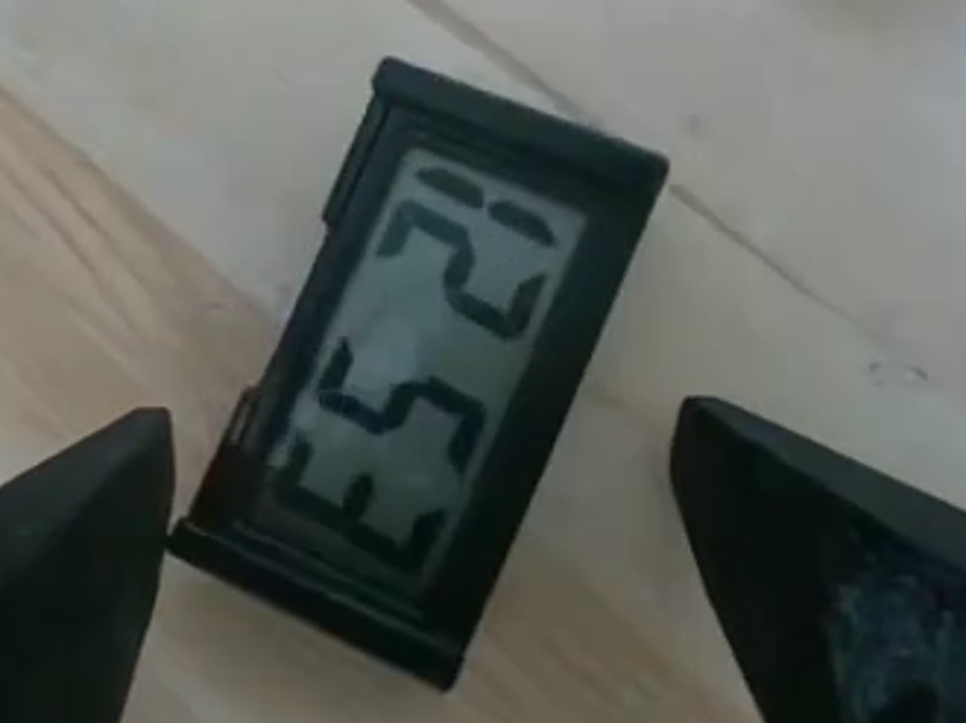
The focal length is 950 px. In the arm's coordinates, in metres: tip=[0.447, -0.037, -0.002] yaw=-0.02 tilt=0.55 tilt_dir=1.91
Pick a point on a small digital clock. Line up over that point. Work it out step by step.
Small digital clock: at (425, 373)
Going straight down, the gripper lands at: (436, 440)
Offset right in the picture ≈ -0.001 m
Offset up in the picture ≈ 0.008 m
Picture right, in the arm's axes = (cos(yaw), sin(yaw)) = (cos(-0.02), sin(-0.02)) = (1.000, -0.020)
Picture up, in the arm's axes = (-sin(yaw), cos(yaw)) = (0.020, 1.000)
Move = offset right * picture right + offset up * picture up = -0.001 * (1.000, -0.020) + 0.008 * (0.020, 1.000) = (-0.001, 0.008) m
Target = tip + move = (0.447, -0.037) + (-0.001, 0.008) = (0.446, -0.029) m
Distance to move = sqrt((-0.001)^2 + 0.008^2) = 0.008 m
Lined up already (within 0.02 m)? 0.008 < 0.02, so yes
